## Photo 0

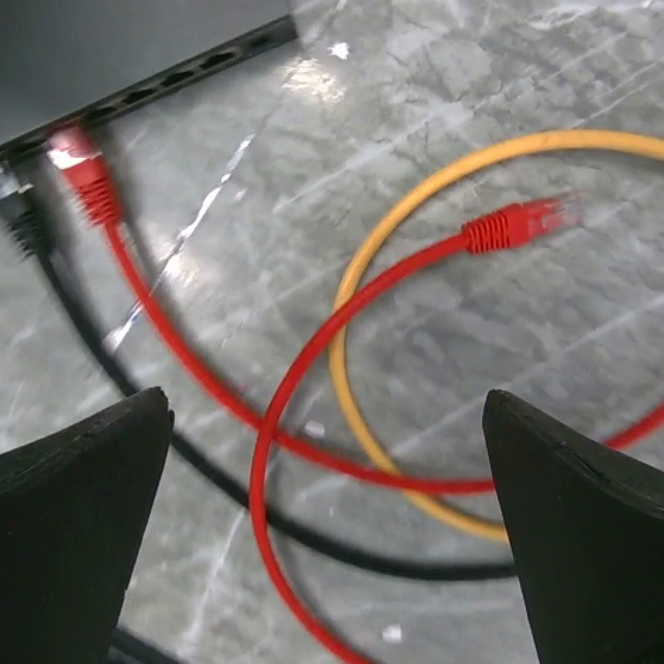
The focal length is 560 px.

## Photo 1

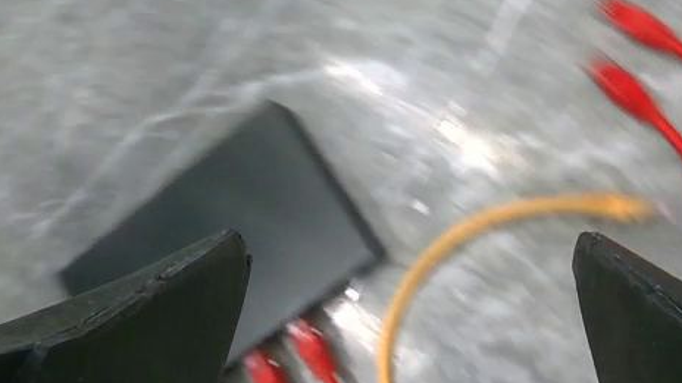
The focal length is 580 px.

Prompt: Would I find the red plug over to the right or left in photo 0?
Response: Right.

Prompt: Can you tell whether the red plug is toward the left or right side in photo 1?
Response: Right.

